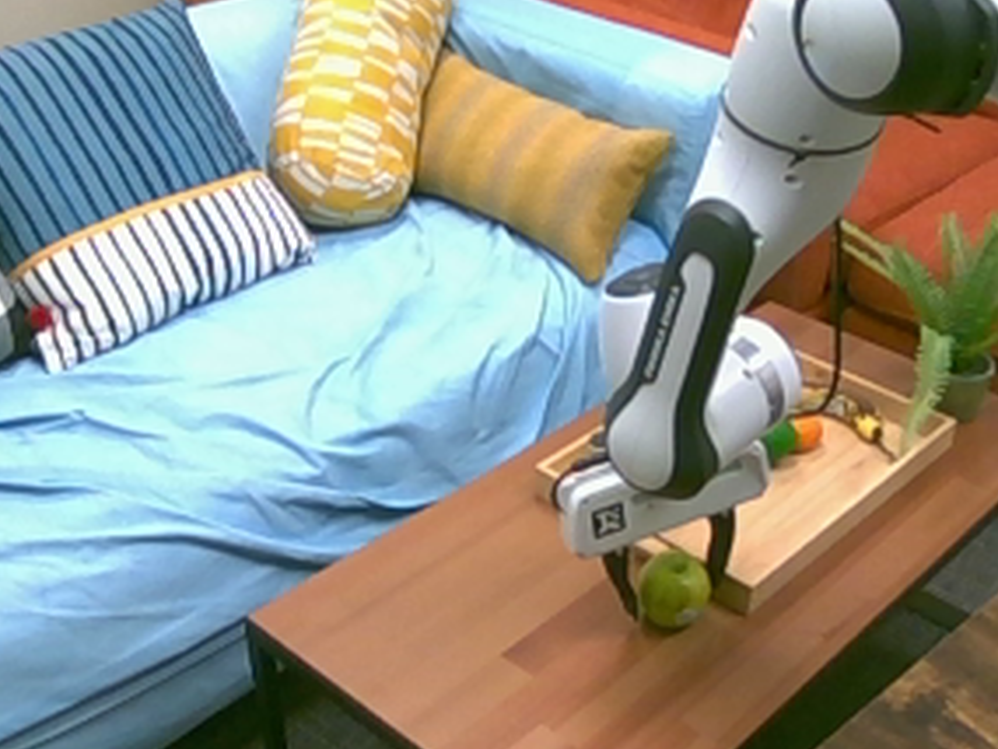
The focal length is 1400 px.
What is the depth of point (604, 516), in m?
1.25
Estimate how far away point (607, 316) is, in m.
1.15
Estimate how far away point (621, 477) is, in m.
1.23
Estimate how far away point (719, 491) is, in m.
1.27
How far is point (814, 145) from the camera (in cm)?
92.7
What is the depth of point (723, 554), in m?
1.32
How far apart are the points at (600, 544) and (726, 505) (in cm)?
12.6
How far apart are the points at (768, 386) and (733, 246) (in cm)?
17.5
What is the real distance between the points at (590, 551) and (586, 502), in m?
0.05
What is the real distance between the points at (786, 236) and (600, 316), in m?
0.23
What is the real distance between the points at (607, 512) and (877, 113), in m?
0.45
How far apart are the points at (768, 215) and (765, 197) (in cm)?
1.2
